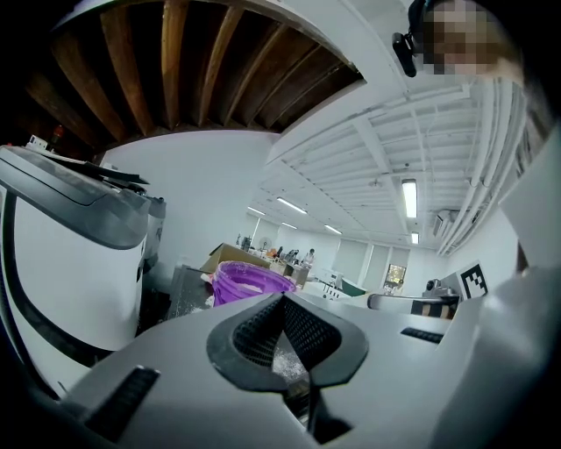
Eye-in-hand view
<question>Tell me the distance from the viewpoint to the spot at pixel x=238, y=258. Roughly is fine.</question>
<answer>1.1 meters</answer>
<question>Find the depth of the spot at pixel x=318, y=157. Roughly is fine.</question>
<answer>2.1 meters</answer>
<question>Of the spot at pixel x=218, y=149 and the spot at pixel x=401, y=224, which sits deeper in the scene?</question>
<answer>the spot at pixel x=401, y=224</answer>
<question>Find the depth of the spot at pixel x=297, y=274. Roughly is fine.</question>
<answer>4.4 meters</answer>
